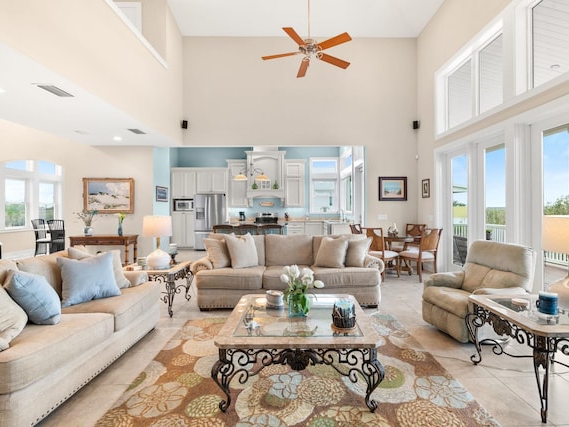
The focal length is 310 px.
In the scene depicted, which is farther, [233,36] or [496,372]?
[233,36]

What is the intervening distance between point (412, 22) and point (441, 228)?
155 inches

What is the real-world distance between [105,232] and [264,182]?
4155 millimetres

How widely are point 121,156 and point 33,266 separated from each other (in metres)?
4.38

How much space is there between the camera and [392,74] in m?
6.29

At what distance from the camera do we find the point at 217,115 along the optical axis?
6.44 m

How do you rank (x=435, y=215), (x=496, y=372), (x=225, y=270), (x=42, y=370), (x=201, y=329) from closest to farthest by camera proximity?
(x=42, y=370) → (x=496, y=372) → (x=201, y=329) → (x=225, y=270) → (x=435, y=215)

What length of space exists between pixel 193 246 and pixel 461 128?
7147 millimetres

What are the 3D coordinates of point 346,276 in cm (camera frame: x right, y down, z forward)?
(76, 77, 377)

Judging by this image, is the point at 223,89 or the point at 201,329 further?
the point at 223,89

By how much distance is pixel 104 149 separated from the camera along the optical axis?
21.1ft

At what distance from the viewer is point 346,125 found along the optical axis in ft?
20.9

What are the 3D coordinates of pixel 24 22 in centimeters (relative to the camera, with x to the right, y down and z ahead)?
(-224, -165, 275)

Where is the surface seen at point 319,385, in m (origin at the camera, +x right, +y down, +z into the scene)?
(0.24, 1.18, 2.13)

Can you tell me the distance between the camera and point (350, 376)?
2.20 metres

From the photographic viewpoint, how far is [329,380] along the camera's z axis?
218 centimetres

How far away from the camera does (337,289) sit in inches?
149

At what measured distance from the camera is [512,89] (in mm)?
3612

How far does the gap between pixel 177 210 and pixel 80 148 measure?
3.06m

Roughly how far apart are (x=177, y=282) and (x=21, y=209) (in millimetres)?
5278

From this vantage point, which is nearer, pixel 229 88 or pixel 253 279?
pixel 253 279

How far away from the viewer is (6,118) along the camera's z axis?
458 centimetres

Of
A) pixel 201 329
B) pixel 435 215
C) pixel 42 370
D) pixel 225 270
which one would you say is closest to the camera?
pixel 42 370
